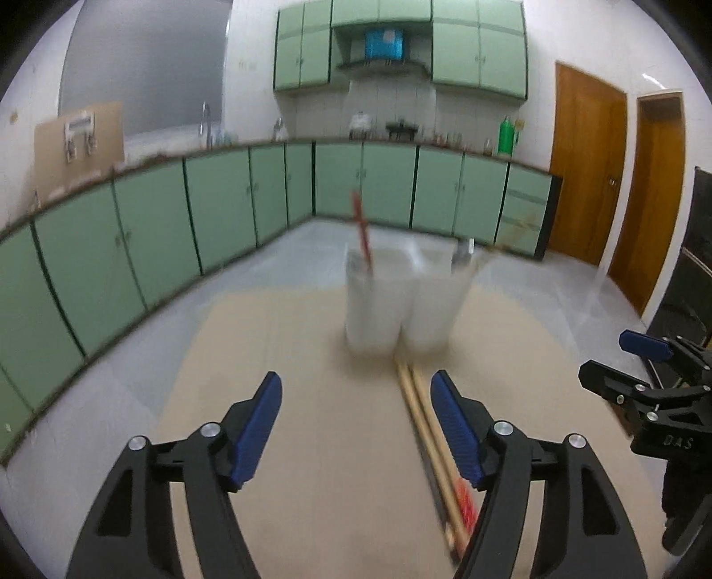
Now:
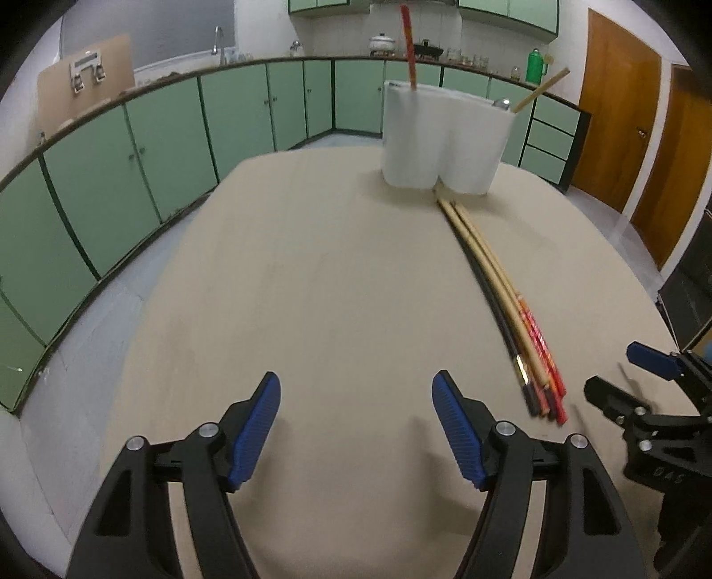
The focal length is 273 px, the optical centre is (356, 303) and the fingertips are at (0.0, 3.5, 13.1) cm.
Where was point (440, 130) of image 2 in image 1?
[399, 300]
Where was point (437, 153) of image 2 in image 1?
[397, 314]
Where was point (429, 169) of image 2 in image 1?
[390, 332]
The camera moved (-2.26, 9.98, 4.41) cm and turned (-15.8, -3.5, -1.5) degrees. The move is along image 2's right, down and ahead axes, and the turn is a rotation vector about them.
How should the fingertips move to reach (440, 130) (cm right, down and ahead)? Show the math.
In image 1: (399, 300)
Lens distortion: too large to triangulate
Estimated depth ≈ 23.5 cm
Right of the camera ≈ 8.9 cm
Down from the camera ≈ -18.1 cm
Offset = (right, down, depth) - fingertips = (8.9, -18.1, 23.5) - (0.0, 3.5, 13.1) = (8.9, -21.6, 10.4) cm
Between the fingers? no
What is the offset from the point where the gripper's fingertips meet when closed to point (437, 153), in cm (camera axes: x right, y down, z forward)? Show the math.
In image 1: (397, 314)
Lens distortion: too large to triangulate
Estimated depth ≈ 26.2 cm
Right of the camera ≈ 9.0 cm
Down from the camera ≈ -16.7 cm
Offset = (right, down, depth) - fingertips = (9.0, -16.7, 26.2) - (0.0, 3.5, 13.1) = (9.0, -20.2, 13.1) cm
Between the fingers? no
